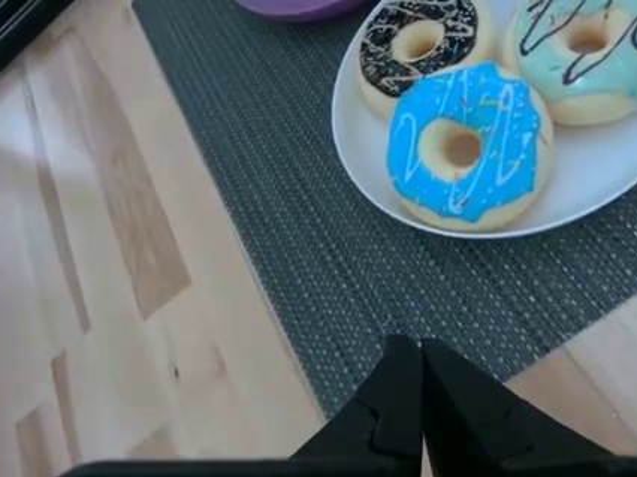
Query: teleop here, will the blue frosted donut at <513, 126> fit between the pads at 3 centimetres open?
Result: no
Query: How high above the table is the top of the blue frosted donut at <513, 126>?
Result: roughly 5.1 centimetres
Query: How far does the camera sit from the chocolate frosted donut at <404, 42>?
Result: roughly 27.7 centimetres
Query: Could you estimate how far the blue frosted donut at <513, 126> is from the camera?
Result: roughly 22.1 centimetres
